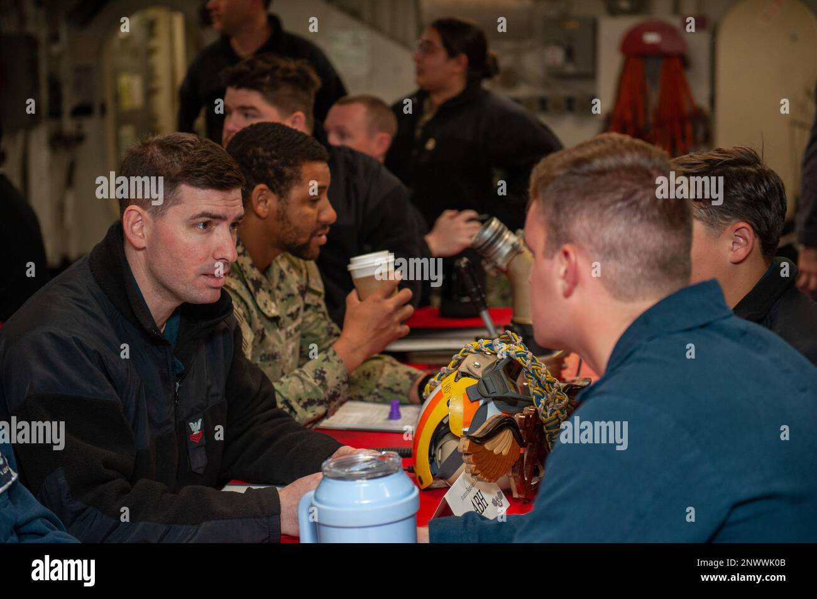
The braided paracord lanyard and the tumbler lid seen at (362, 466): which is further from the camera?
A) the braided paracord lanyard
B) the tumbler lid
A) the braided paracord lanyard
Ignore everything else; how wide is the yellow flight deck cranial helmet?
A) 0.06 metres
B) 0.12 metres
C) 0.24 metres
D) 0.03 metres
C) 0.24 metres
distance from camera to the yellow flight deck cranial helmet?
A) 2.20 metres
B) 3.29 metres
A) 2.20 metres
